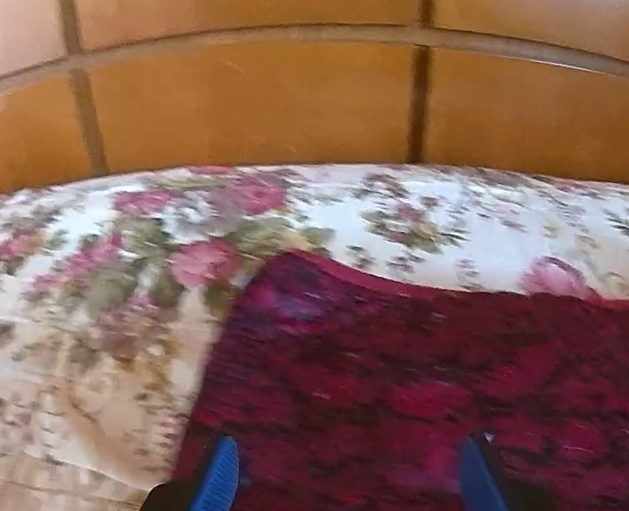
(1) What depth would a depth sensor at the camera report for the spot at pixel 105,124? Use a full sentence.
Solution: Seen from the camera, the spot at pixel 105,124 lies at a depth of 53.5 cm.
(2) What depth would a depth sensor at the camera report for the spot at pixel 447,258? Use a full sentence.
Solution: Seen from the camera, the spot at pixel 447,258 lies at a depth of 34.1 cm.
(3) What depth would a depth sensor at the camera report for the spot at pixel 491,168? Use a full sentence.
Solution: Seen from the camera, the spot at pixel 491,168 lies at a depth of 54.1 cm.
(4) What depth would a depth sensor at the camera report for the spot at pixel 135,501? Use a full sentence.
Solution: Seen from the camera, the spot at pixel 135,501 lies at a depth of 20.0 cm.
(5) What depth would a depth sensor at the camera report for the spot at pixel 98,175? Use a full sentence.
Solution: Seen from the camera, the spot at pixel 98,175 lies at a depth of 57.3 cm.
